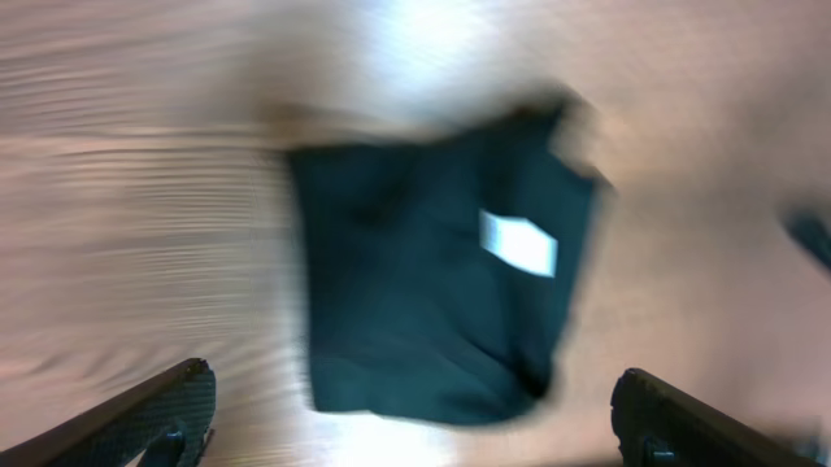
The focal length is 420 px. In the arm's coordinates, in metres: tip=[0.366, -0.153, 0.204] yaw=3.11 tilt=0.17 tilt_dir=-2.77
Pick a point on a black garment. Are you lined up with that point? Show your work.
Black garment: pixel (436, 323)
Where the gripper would land: (367, 167)
Gap right in the picture ≈ 0.052 m
Gap up in the picture ≈ -0.129 m
Picture right, in the arm's axes = (cos(yaw), sin(yaw)) = (cos(3.11), sin(3.11)) = (-1.000, 0.032)
Picture up, in the arm's axes = (-sin(yaw), cos(yaw)) = (-0.032, -1.000)
Move = gap right × picture right + gap up × picture up = 0.052 × (-1.000, 0.032) + (-0.129) × (-0.032, -1.000) = (-0.048, 0.131) m
Goal = tip + move = (0.366, -0.153) + (-0.048, 0.131) = (0.318, -0.022) m
Length of the move = √((-0.048)² + 0.131²) = 0.140 m
Lined up (within 0.02 m)? 0.140 ≥ 0.02, so no
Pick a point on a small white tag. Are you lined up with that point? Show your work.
Small white tag: pixel (514, 239)
Where the gripper would land: (367, 167)
Gap right in the picture ≈ 0.109 m
Gap up in the picture ≈ -0.057 m
Picture right, in the arm's axes = (cos(yaw), sin(yaw)) = (cos(3.11), sin(3.11)) = (-1.000, 0.032)
Picture up, in the arm's axes = (-sin(yaw), cos(yaw)) = (-0.032, -1.000)
Move = gap right × picture right + gap up × picture up = 0.109 × (-1.000, 0.032) + (-0.057) × (-0.032, -1.000) = (-0.107, 0.060) m
Goal = tip + move = (0.366, -0.153) + (-0.107, 0.060) = (0.259, -0.093) m
Length of the move = √((-0.107)² + 0.060²) = 0.123 m
Lined up (within 0.02 m)? 0.123 ≥ 0.02, so no
